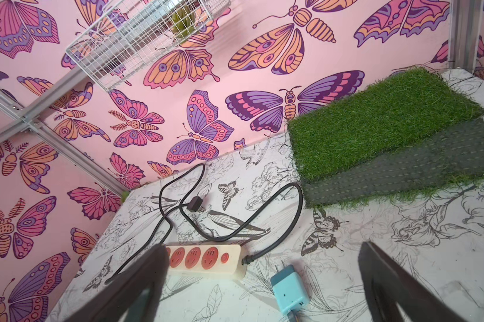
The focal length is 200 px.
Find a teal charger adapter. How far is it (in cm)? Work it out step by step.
Location: (288, 290)
Opposite edges: (275, 297), (304, 285)
Size in the image = √((304 - 275)² + (297 - 285)²) = 31 px
Physical size ≈ 4.4 cm
Depth = focal length · physical size / size in the image = 200 · 4.4 / 31 = 28.4 cm
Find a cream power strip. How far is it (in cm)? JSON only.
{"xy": [205, 261], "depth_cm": 37.2}
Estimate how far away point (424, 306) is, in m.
0.060
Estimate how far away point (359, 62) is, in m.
0.496
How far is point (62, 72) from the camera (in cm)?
58.2
